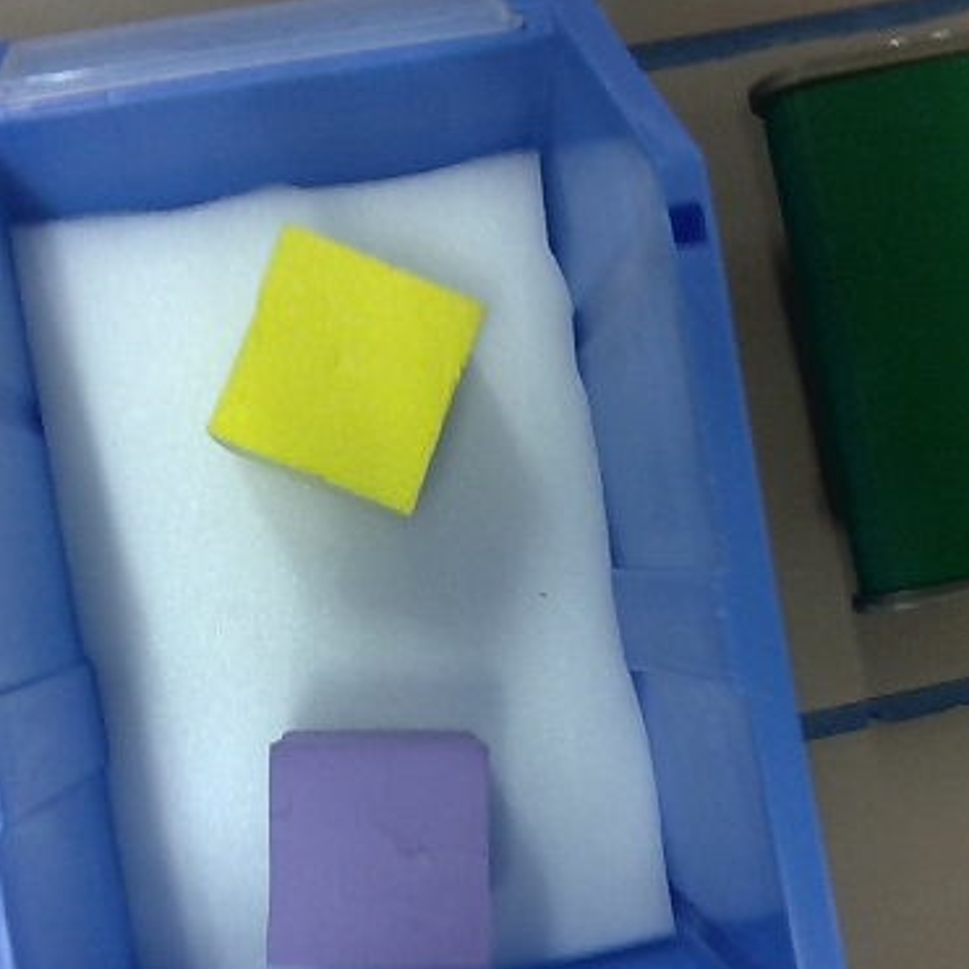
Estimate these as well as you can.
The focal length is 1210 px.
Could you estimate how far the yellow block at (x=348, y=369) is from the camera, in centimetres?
33.4 centimetres.
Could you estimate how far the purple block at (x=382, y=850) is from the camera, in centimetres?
33.2 centimetres.
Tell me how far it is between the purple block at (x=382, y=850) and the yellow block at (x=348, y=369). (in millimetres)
133 millimetres.
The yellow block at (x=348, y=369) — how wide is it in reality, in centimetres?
5.9 centimetres.
